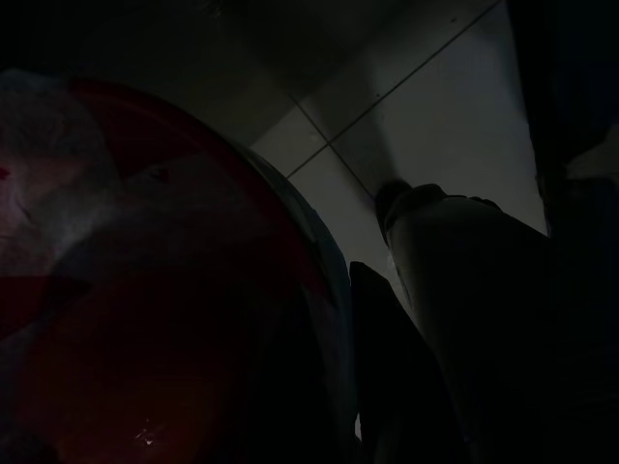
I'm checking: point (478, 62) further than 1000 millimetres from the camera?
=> No.
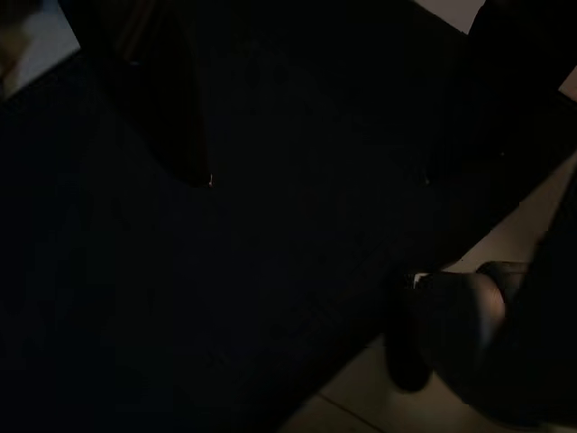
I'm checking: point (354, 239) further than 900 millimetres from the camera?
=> No.
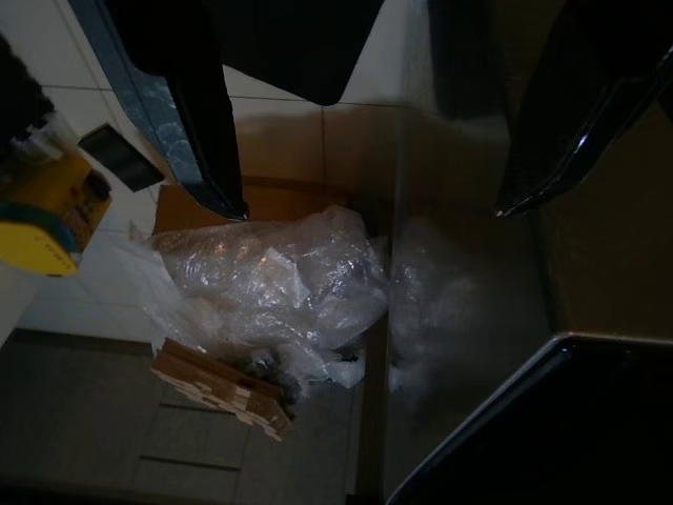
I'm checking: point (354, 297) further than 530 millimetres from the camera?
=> Yes.
